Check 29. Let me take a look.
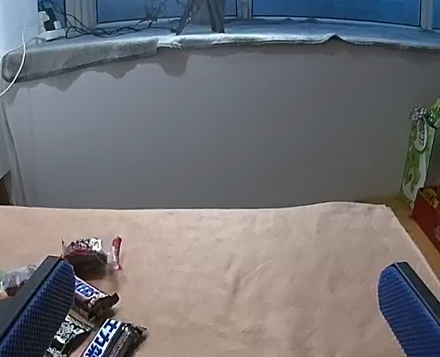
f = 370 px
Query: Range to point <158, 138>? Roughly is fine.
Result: Approx. 89 cm
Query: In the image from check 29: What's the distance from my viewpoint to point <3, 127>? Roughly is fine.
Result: Approx. 86 cm
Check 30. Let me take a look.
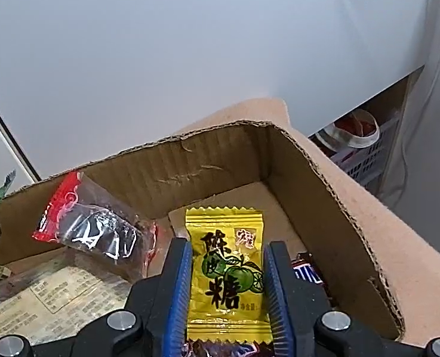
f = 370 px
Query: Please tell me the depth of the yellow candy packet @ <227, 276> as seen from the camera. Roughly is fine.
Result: Approx. 12 cm
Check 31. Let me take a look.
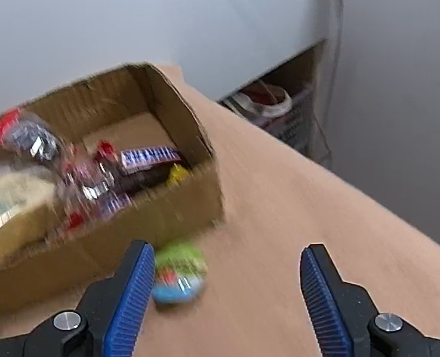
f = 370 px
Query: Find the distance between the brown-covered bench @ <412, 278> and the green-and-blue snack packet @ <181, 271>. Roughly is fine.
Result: Approx. 15 cm
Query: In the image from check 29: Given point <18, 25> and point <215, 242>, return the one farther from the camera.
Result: Point <18, 25>
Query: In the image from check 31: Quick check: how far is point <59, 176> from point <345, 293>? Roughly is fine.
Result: Approx. 25 cm
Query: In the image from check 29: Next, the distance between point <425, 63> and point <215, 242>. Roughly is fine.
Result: Approx. 74 cm
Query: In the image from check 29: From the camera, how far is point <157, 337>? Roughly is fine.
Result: Approx. 30 cm
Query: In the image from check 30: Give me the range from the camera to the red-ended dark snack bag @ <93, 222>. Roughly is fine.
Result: Approx. 20 cm
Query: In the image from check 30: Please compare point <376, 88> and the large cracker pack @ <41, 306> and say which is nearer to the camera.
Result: The large cracker pack @ <41, 306>
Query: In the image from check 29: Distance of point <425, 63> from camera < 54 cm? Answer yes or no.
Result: No
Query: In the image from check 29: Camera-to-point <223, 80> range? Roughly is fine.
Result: Approx. 83 cm
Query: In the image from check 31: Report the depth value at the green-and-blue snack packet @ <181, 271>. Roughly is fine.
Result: Approx. 23 cm
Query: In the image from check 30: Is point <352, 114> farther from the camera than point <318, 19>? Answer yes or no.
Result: Yes
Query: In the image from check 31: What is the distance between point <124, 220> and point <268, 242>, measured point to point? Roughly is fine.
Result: Approx. 10 cm
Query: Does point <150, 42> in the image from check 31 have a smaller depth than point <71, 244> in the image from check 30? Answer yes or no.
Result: No
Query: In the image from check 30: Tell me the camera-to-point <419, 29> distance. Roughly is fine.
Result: Approx. 49 cm
